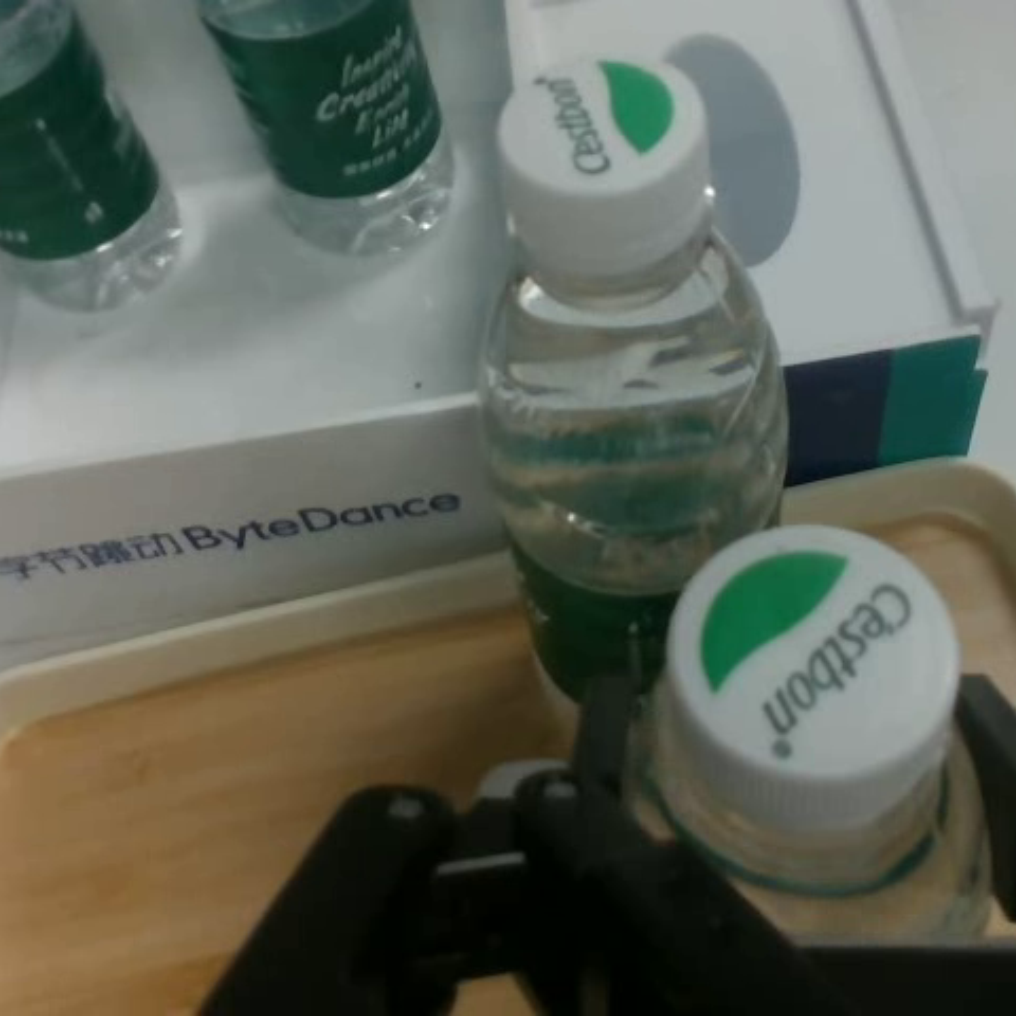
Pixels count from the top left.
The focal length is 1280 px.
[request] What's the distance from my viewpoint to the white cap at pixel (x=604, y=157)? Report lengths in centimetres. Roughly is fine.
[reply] Approx. 19cm
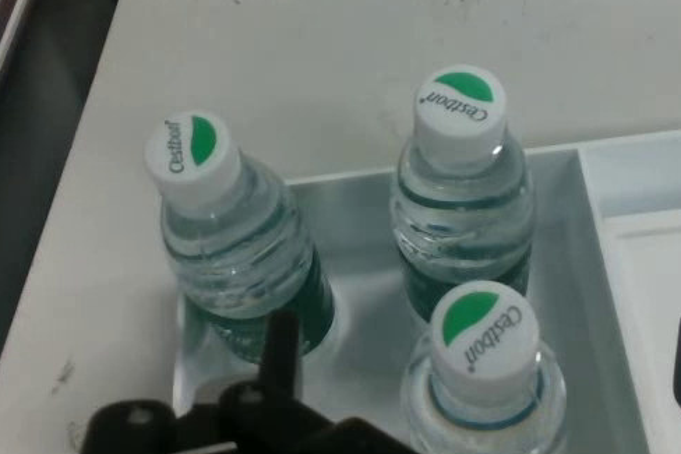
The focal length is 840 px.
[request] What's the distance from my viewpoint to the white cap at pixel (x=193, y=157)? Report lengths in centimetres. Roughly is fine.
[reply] Approx. 29cm
